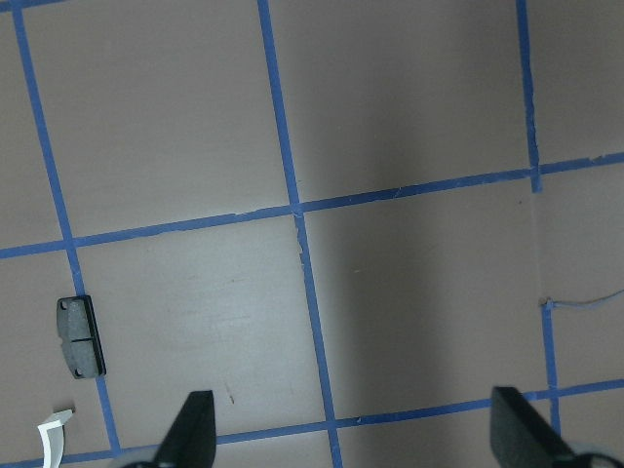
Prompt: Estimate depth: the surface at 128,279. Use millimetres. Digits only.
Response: 474

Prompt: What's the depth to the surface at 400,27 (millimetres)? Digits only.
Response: 435

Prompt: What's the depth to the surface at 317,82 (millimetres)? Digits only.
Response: 443

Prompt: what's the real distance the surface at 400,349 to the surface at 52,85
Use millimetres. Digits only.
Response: 445

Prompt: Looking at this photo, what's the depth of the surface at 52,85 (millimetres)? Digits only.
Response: 447

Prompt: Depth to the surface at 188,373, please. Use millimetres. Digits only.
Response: 489

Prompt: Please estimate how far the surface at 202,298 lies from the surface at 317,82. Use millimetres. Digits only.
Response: 250

